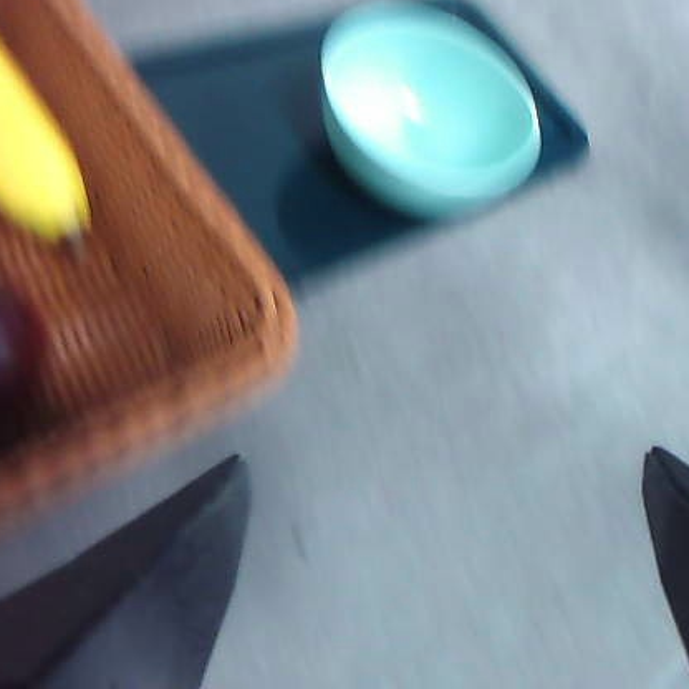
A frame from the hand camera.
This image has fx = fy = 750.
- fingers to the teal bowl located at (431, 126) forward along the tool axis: 14.1 in
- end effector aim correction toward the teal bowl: left 0.5 in, up 0.2 in
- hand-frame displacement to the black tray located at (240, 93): left 4.6 in, up 1.1 in, forward 13.0 in
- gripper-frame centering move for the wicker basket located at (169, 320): left 4.8 in, down 2.1 in
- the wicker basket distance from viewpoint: 12.8 in
